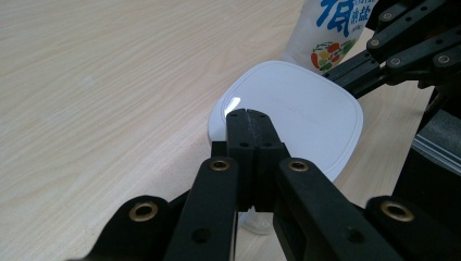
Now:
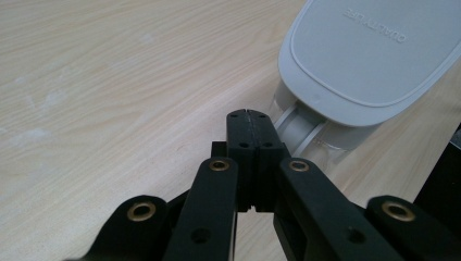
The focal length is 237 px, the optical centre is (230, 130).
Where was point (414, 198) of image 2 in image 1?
hidden
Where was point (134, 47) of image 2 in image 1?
[72, 93]
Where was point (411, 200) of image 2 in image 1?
hidden
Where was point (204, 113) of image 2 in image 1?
[152, 164]
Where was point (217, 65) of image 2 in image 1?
[166, 105]
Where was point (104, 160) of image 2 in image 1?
[34, 240]
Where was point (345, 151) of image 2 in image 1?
hidden
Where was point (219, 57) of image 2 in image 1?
[167, 95]
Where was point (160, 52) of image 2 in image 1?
[102, 97]
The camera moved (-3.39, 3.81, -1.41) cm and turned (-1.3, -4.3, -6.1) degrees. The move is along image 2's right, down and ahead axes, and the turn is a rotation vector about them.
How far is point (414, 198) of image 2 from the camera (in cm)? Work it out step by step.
Match in image 1: hidden, so can't triangulate
Depth ~ 22.2 cm
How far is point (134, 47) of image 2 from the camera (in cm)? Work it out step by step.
Match in image 1: (72, 93)
Lens distortion: small
With the camera's turn undone = (72, 93) rotated by (1.3, 4.3, 6.1) degrees = (101, 74)
Disparity in x = 101 - 134 = -33 px
Pixels from centre = 101 - 230 = -129 px
Depth = (focal length * move right - pixels from centre * move ahead) / disparity = (237 * (-3.39) - (-129) * (-1.41)) / (-33) = (-803.43 - 181.89) / (-33) = -985.32 / (-33) = 29.9 cm
